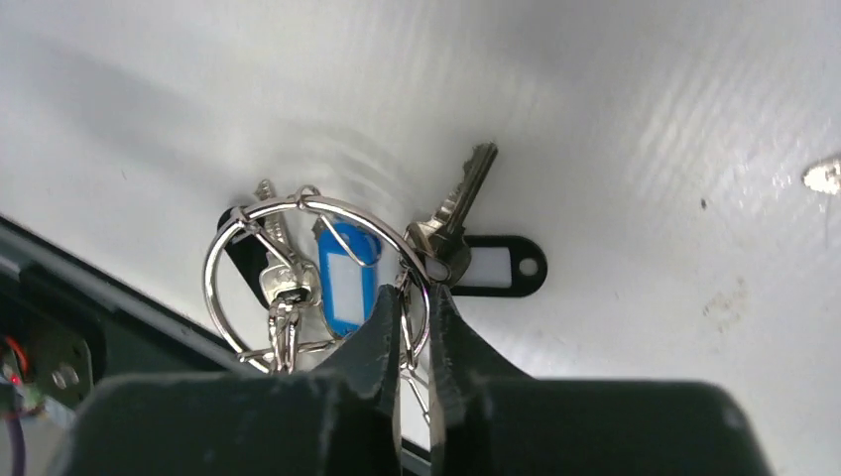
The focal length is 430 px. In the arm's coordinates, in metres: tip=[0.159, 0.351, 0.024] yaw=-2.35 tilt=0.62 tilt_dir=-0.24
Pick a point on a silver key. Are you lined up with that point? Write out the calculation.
Silver key: at (436, 235)
Spot straight below the gripper: (424, 284)
Gap right in the picture ≈ 0.007 m
Gap up in the picture ≈ 0.021 m
Picture right, in the arm's axes = (cos(yaw), sin(yaw)) = (cos(-2.35), sin(-2.35)) = (-0.703, -0.711)
Picture up, in the arm's axes = (-sin(yaw), cos(yaw)) = (0.711, -0.703)
Move = gap right × picture right + gap up × picture up = 0.007 × (-0.703, -0.711) + 0.021 × (0.711, -0.703) = (0.010, -0.020) m
Goal = tip + move = (0.159, 0.351) + (0.010, -0.020) = (0.169, 0.331) m
Distance to move = √(0.010² + (-0.020)²) = 0.022 m
Lined up (within 0.02 m)? 0.022 ≥ 0.02, so no
